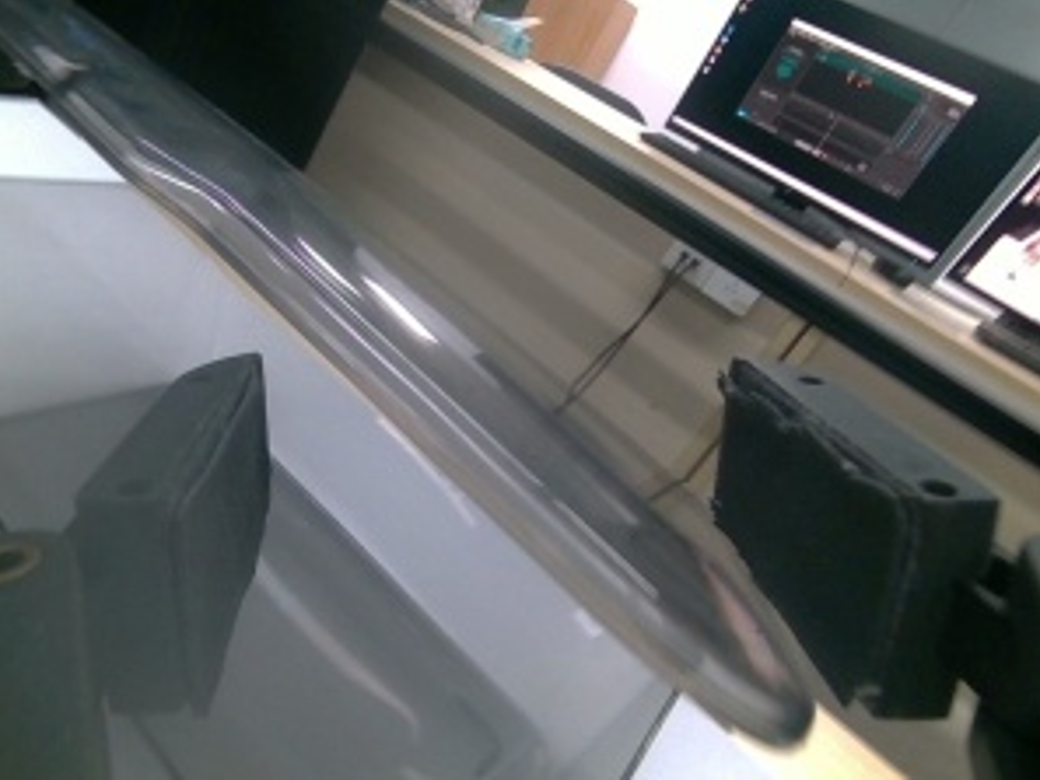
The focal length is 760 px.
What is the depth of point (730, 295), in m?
1.300
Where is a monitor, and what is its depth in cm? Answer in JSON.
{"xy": [877, 124], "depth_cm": 144.9}
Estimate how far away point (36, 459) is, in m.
0.275
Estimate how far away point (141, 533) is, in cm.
6.9
